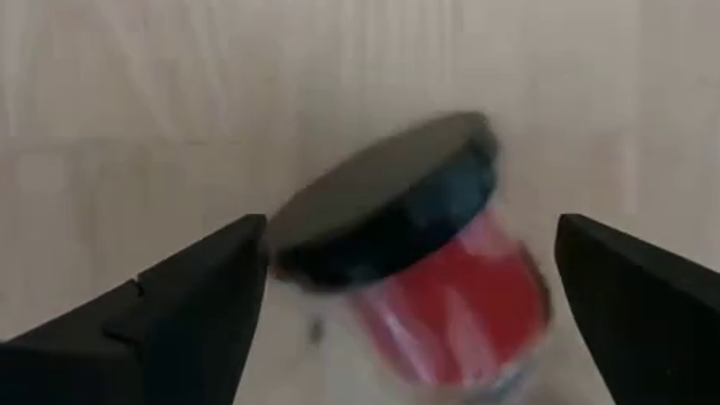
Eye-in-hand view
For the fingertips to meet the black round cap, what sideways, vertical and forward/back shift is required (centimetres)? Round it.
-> Left by 1 centimeter; up by 1 centimeter; back by 2 centimeters.
